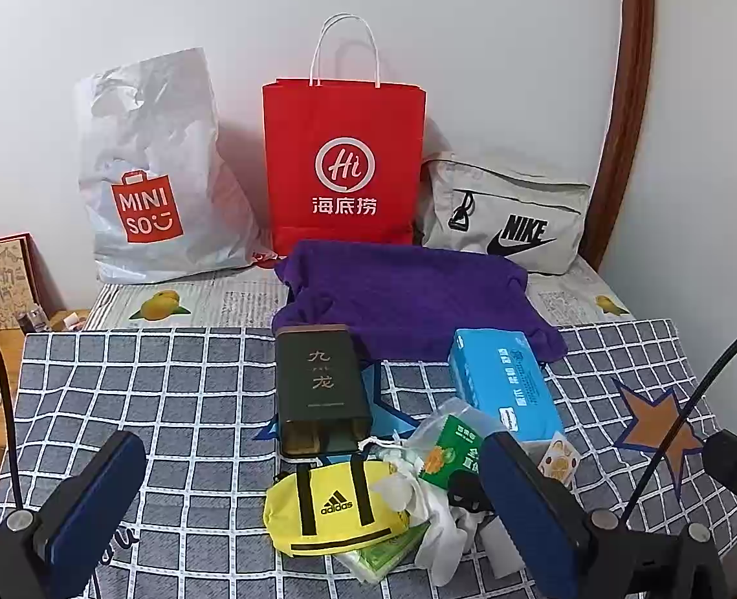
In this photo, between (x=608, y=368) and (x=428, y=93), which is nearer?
(x=608, y=368)

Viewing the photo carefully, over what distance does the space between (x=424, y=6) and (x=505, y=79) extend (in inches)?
8.07

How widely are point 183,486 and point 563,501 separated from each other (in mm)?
331

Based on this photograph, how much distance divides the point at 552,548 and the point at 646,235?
34.88 inches

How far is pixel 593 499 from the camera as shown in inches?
12.91

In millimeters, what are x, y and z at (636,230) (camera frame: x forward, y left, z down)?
(742, -611, -161)

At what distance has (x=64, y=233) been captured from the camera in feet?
2.10

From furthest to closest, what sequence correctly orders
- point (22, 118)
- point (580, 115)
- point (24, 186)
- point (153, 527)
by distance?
point (580, 115) → point (24, 186) → point (22, 118) → point (153, 527)

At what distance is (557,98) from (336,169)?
0.51 meters

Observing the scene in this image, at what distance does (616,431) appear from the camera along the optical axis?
0.41 meters

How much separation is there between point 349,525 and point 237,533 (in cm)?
9.5

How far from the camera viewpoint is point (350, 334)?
408mm

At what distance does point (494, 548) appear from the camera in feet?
0.95

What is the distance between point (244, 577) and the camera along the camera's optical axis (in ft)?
0.81

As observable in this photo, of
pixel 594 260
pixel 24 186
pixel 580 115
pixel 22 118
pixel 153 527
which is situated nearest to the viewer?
pixel 153 527

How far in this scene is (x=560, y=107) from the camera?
69.2 centimetres

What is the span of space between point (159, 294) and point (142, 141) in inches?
8.85

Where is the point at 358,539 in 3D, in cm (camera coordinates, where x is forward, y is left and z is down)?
(25.8, 0.2, 17.7)

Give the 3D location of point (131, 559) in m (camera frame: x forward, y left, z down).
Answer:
(0.233, 0.189, 0.216)

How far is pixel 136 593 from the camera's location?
0.21m

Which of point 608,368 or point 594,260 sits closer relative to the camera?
point 608,368

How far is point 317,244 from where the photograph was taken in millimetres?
602

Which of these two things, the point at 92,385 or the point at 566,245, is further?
the point at 566,245
